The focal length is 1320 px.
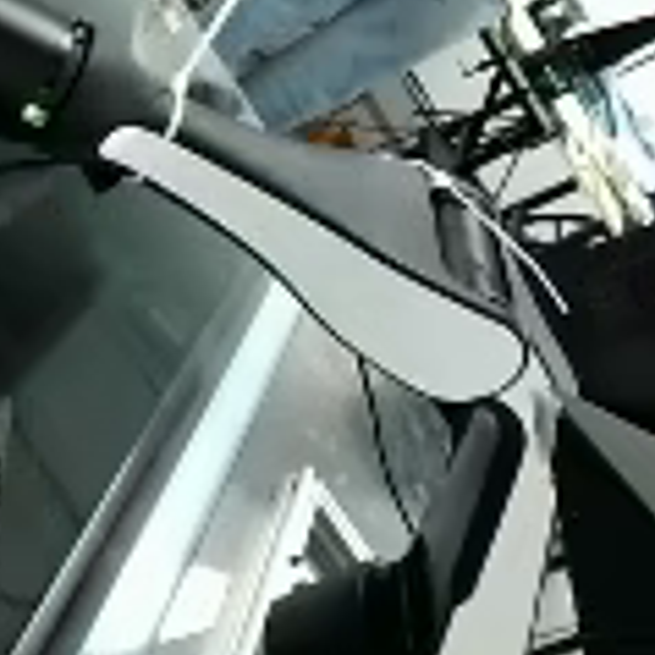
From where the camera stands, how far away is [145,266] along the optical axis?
3.048 ft

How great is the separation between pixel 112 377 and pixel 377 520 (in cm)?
33.7

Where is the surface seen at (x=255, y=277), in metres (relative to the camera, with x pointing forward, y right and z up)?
(1.090, -0.059, 0.041)

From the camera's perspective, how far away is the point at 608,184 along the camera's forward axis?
287.3cm

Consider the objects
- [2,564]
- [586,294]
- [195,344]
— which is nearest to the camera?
[2,564]

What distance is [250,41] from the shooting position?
239.0 centimetres

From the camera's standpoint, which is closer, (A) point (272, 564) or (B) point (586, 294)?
(A) point (272, 564)

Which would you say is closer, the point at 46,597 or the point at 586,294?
the point at 46,597

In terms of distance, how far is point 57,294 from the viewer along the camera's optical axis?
0.81m

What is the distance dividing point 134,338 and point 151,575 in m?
0.17

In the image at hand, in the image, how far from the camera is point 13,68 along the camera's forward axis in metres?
0.52

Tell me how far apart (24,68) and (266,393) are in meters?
0.52

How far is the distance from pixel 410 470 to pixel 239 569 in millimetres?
362

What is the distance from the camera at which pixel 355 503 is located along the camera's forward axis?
1069mm

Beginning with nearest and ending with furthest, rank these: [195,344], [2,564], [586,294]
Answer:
[2,564] → [195,344] → [586,294]

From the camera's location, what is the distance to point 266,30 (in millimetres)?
2370

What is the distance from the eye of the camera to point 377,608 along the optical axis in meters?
0.78

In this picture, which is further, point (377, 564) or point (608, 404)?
point (608, 404)

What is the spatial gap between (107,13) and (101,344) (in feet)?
1.14

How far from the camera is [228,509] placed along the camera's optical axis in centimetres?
88.9

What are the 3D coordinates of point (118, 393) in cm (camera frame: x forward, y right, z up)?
(83.0, -13.1, -4.2)

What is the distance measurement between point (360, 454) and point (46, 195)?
39.1cm

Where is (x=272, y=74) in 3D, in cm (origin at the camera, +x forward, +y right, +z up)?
(238.4, -10.0, 46.1)
